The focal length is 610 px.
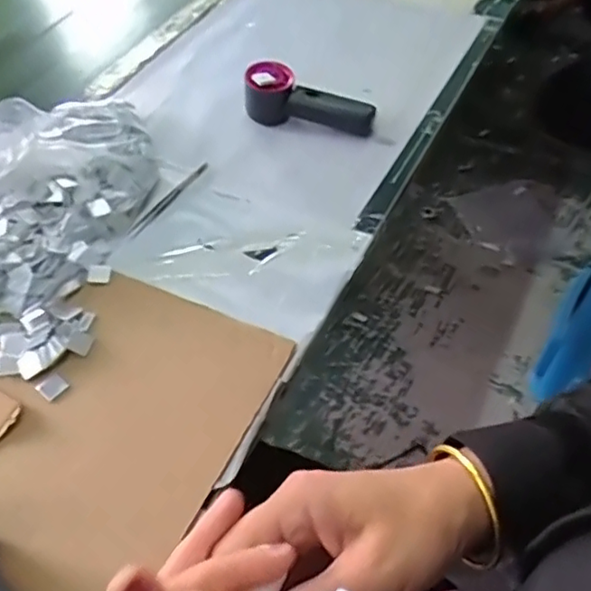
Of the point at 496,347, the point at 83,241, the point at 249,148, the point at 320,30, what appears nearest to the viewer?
the point at 83,241

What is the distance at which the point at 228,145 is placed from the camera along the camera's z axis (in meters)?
0.723

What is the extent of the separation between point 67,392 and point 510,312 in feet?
3.755

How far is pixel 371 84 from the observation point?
837mm

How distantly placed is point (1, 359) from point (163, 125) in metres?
0.335

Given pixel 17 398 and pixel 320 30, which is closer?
pixel 17 398

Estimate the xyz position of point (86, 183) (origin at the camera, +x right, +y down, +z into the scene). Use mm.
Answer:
(-216, -115, 633)

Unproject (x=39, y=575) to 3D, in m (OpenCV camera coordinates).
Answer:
(-0.182, 0.198, 0.435)

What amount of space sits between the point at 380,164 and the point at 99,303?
1.109 feet

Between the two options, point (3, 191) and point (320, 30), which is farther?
point (320, 30)

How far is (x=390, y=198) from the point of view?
0.668 meters

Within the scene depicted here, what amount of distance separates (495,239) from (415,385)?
0.493 meters

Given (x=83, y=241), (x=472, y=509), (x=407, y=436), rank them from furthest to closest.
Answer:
(x=407, y=436) > (x=83, y=241) > (x=472, y=509)

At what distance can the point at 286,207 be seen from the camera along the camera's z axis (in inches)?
25.52

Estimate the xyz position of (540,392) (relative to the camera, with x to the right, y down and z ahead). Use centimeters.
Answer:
(51.7, 20.5, 129.1)

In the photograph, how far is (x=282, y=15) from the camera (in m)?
0.872

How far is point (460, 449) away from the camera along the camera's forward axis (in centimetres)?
31.8

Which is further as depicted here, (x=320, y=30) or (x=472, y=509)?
(x=320, y=30)

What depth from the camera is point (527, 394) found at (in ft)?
4.228

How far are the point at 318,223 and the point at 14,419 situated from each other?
1.098ft

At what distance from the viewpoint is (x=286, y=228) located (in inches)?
24.92

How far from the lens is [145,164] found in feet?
2.240

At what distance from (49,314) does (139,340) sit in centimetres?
8.9
